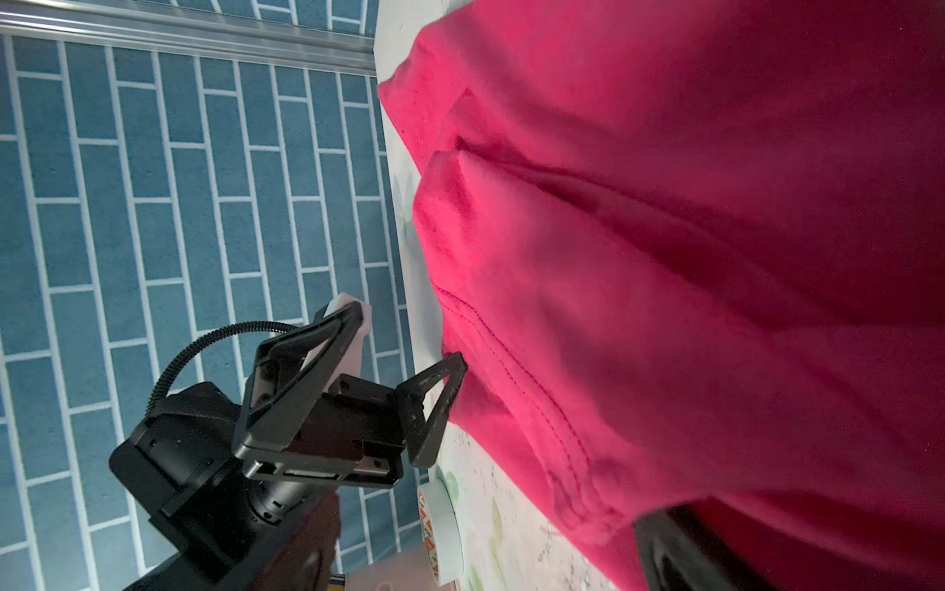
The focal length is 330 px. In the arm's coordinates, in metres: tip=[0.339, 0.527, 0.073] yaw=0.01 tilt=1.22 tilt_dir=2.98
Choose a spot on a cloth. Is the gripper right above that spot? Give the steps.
Cloth: pixel (740, 117)
Going straight down, the gripper lands at: (583, 462)
Offset right in the picture ≈ 0.020 m
Offset up in the picture ≈ 0.091 m
Picture right, in the arm's axes = (cos(yaw), sin(yaw)) = (cos(0.01), sin(0.01)) = (1.000, 0.010)
Picture up, in the arm's axes = (-sin(yaw), cos(yaw)) = (-0.010, 1.000)
Move = offset right × picture right + offset up × picture up = 0.020 × (1.000, 0.010) + 0.091 × (-0.010, 1.000) = (0.019, 0.091) m
Goal = tip + move = (0.339, 0.527) + (0.019, 0.091) = (0.358, 0.618) m
Distance to move = √(0.019² + 0.091²) = 0.093 m
Lined up (within 0.02 m)? 0.093 ≥ 0.02, so no
